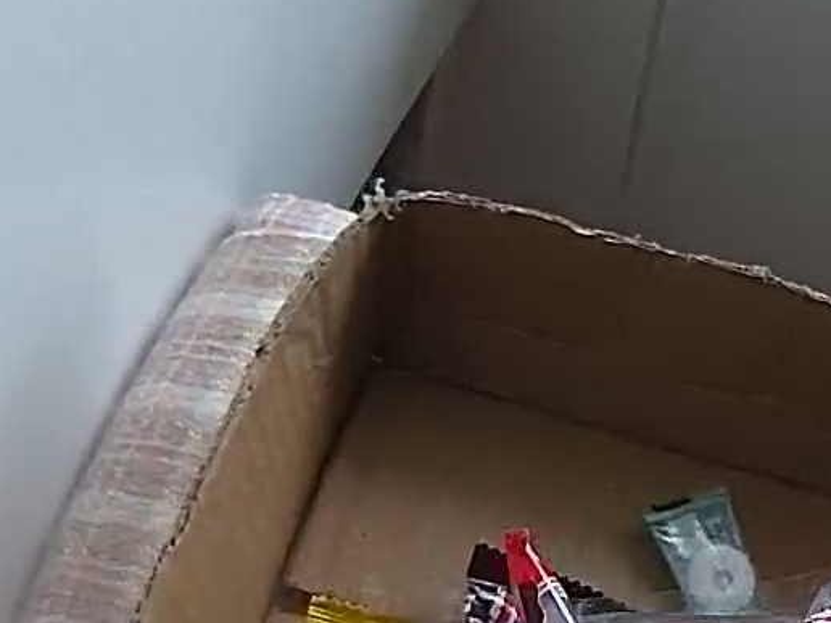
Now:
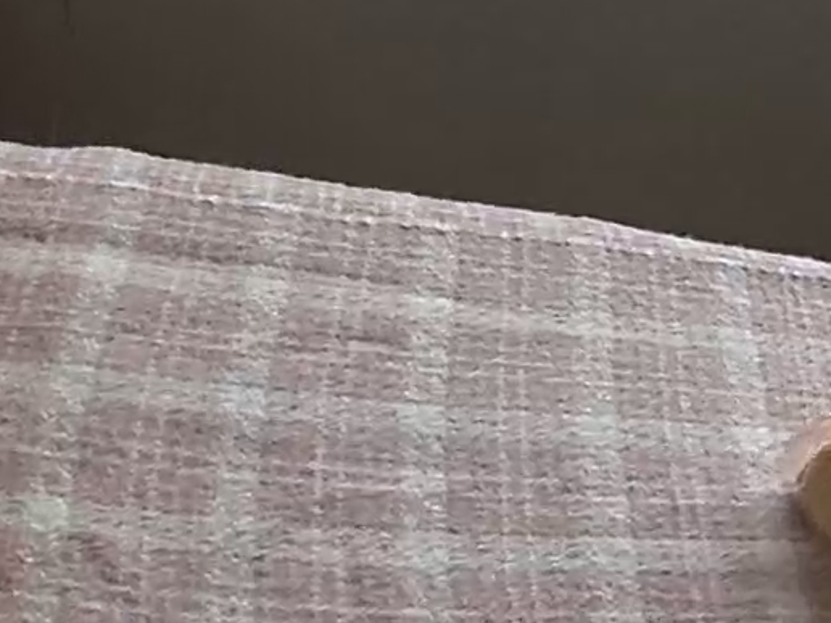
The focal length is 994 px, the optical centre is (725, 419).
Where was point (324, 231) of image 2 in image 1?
out of view
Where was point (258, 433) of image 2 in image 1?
out of view
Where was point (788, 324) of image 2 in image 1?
out of view
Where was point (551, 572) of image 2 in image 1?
out of view
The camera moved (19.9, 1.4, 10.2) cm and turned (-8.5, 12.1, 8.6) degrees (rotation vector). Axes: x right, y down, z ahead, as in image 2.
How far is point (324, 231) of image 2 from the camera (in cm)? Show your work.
In image 1: out of view, so can't triangulate
Depth ≈ 27.3 cm
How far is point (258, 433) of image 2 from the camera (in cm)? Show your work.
In image 1: out of view, so can't triangulate
Depth ≈ 23.1 cm
